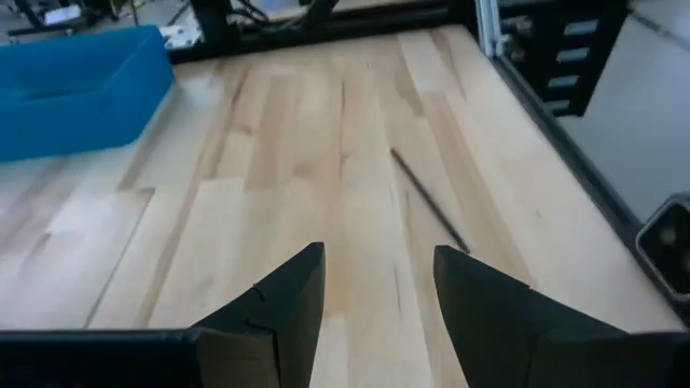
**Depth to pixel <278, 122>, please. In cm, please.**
37.9 cm

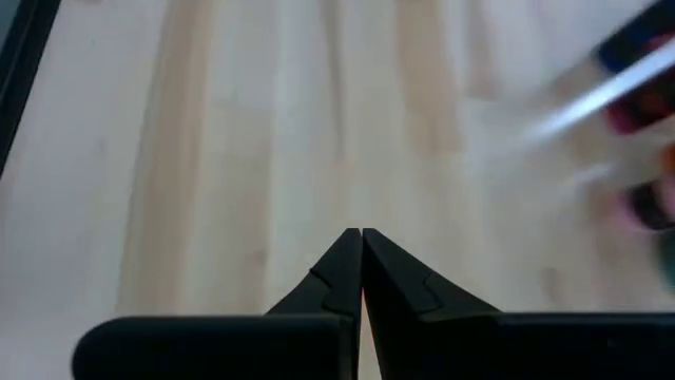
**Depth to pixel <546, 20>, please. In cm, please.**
31.3 cm

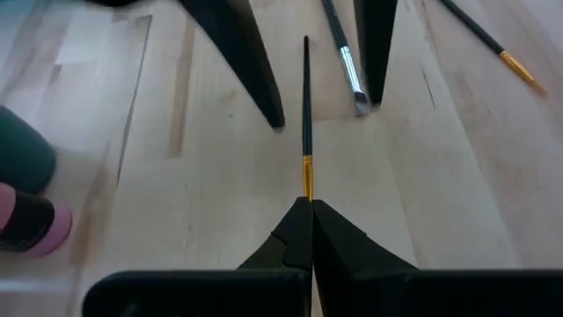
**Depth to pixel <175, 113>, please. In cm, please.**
20.7 cm

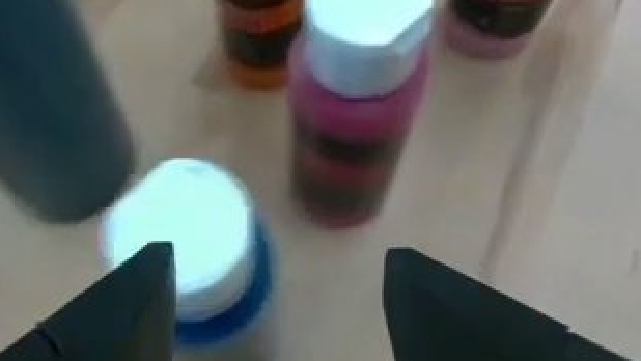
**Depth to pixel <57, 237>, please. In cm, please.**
22.0 cm

